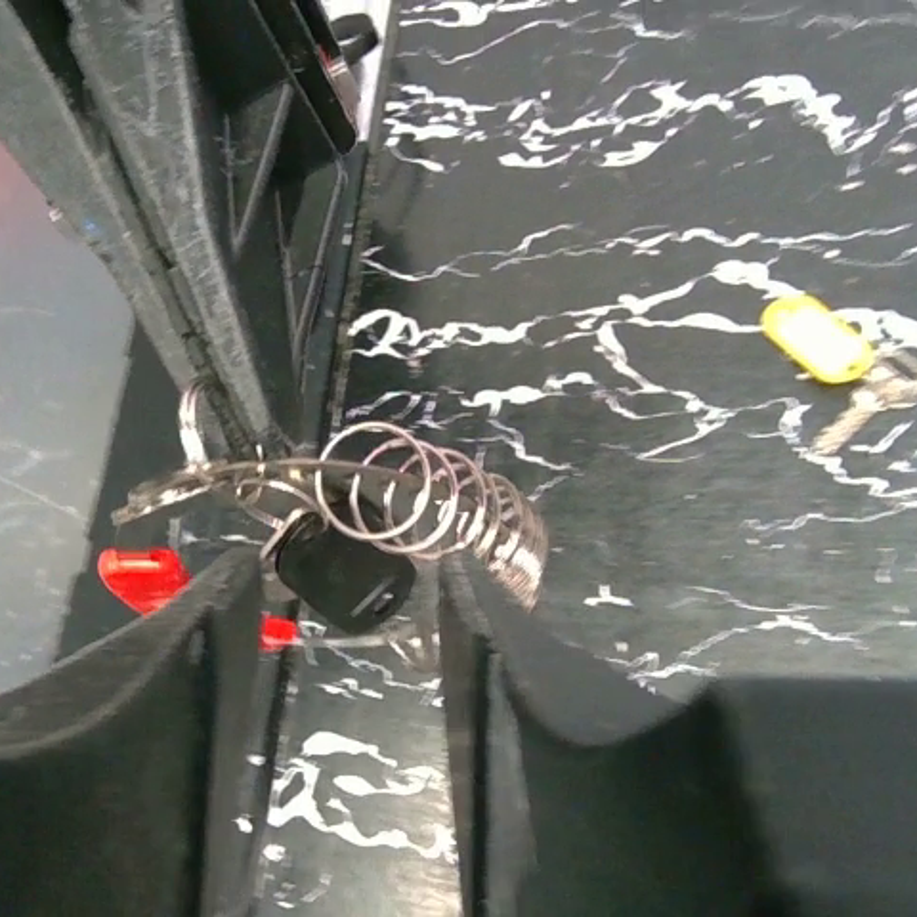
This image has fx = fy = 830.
In this photo, is the gripper on the left or the right side of the yellow tag at (807, 329)?
Answer:
Left.
For the dark-tag key at (350, 581) to reach the yellow tag at (807, 329), which depth direction relative to the camera is needed: farther or closer?
Answer:
Farther.
With the dark-tag key at (350, 581) as the fixed target, is the yellow tag at (807, 329) moved down or up in the image?
Answer:
Down.
Seen from the wrist camera, is moving the dark-tag key at (350, 581) toward the yellow tag at (807, 329) a move to the right or to the left?
Answer:
Right.
